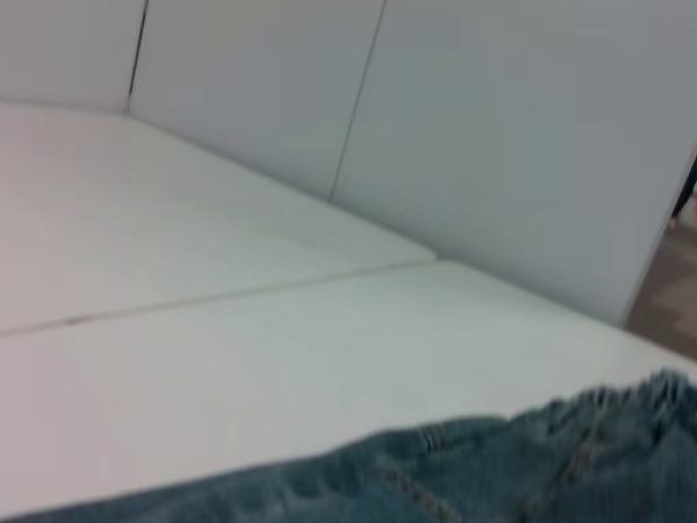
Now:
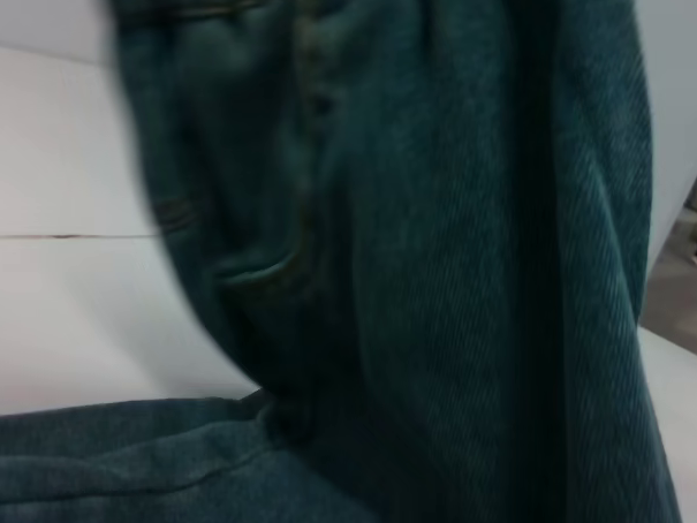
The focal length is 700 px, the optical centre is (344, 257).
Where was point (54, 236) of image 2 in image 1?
[69, 324]
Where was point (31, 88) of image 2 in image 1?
[13, 144]
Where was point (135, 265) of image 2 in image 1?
[153, 346]
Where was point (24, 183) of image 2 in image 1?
[28, 263]
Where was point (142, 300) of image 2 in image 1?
[167, 388]
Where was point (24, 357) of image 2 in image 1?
[67, 478]
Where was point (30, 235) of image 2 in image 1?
[45, 326]
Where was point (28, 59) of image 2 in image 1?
[3, 108]
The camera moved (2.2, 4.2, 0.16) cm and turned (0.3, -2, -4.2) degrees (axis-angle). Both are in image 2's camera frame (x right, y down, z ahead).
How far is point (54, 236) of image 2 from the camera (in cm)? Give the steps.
Same point in image 1: (69, 324)
Lens distortion: small
With the camera's turn undone = (69, 324) rotated by (-0.3, 2, 4.2) degrees = (92, 308)
Parallax in y = 308 - 236 = 72 px
Pixels from centre = 308 - 257 = 51 px
Depth = (focal length · move down - pixels from centre · move ahead) / parallax = (700 · 4.2 - 51 · 0.16) / 72 = (2940 - 8.16) / 72 = 2931.84 / 72 = 40.7 cm
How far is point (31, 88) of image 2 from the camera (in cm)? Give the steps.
Same point in image 1: (13, 144)
Lens distortion: small
With the camera's turn undone = (13, 144) rotated by (-0.3, 2, 4.2) degrees = (52, 127)
Parallax in y = 127 - 88 = 39 px
Pixels from centre = 127 - 257 = -130 px
Depth = (focal length · move down - pixels from centre · move ahead) / parallax = (700 · 4.2 - (-130) · 0.16) / 39 = (2940 - (-20.8)) / 39 = 2960.8 / 39 = 75.9 cm
